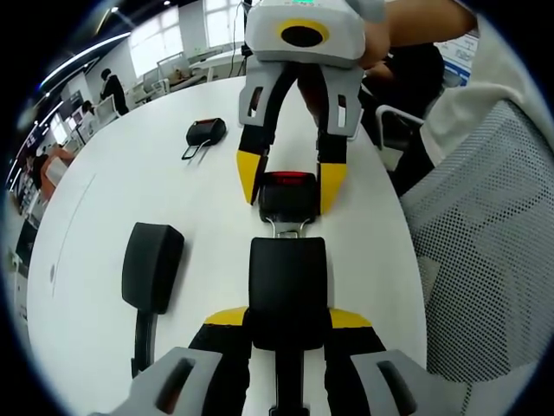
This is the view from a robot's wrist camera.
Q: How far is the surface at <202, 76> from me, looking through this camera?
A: 190.1 cm
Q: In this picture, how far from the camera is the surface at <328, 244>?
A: 15.0 cm
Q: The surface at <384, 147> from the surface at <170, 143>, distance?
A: 87.7 cm
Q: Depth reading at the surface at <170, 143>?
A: 24.0 cm
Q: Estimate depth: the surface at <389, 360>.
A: 4.6 cm
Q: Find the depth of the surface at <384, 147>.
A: 75.0 cm
